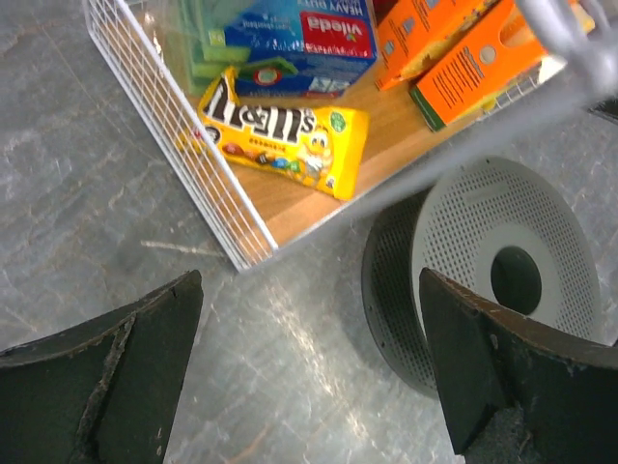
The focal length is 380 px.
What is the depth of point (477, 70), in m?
0.29
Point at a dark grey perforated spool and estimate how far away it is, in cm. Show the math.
Pixel: (387, 297)
Endpoints: (392, 207), (400, 377)
Size in pixels = √((400 − 392)² + (377 − 207)²) = 170 px
True size ≈ 14.1 cm
Depth = focal length × true size / size in pixels = 380 × 14.1 / 170 = 31.5 cm
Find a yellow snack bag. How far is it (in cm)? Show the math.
Pixel: (312, 145)
Endpoints: (199, 103), (361, 158)
Size in pixels = √((361 − 199)² + (158 − 103)²) = 171 px
True size ≈ 12.0 cm
Depth = focal length × true size / size in pixels = 380 × 12.0 / 171 = 26.7 cm
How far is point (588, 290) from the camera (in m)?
0.32
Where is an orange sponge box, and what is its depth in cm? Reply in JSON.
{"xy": [419, 29], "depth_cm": 28.3}
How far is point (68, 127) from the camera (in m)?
0.24
